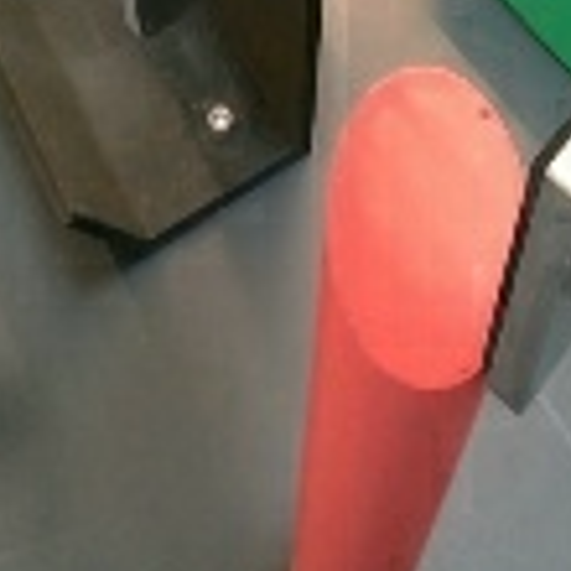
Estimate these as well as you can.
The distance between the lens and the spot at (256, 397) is 11.6 inches.
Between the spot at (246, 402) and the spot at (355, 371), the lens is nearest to the spot at (355, 371).
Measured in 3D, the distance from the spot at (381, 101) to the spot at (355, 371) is 1.6 inches.
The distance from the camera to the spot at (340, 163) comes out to 5.7 inches.
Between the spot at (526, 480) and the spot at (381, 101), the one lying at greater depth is the spot at (526, 480).
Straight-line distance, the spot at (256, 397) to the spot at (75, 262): 3.3 inches.
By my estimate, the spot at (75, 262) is 12.4 inches from the camera.
